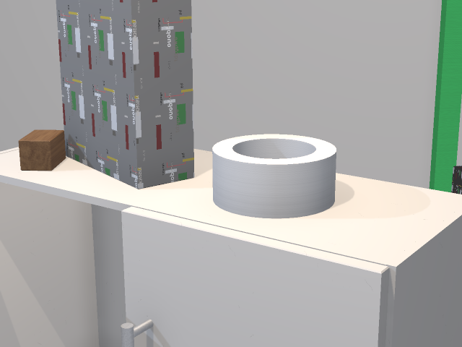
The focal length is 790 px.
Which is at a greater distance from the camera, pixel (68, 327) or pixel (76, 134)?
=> pixel (68, 327)
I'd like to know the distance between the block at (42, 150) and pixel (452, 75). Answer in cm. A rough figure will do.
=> approximately 313 cm
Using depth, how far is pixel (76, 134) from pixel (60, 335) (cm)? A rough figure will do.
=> approximately 31 cm
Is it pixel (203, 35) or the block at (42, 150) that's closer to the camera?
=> the block at (42, 150)
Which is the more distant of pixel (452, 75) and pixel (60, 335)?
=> pixel (452, 75)
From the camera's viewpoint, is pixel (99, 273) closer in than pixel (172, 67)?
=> no
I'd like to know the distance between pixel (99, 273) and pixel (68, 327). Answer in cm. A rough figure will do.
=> approximately 8 cm
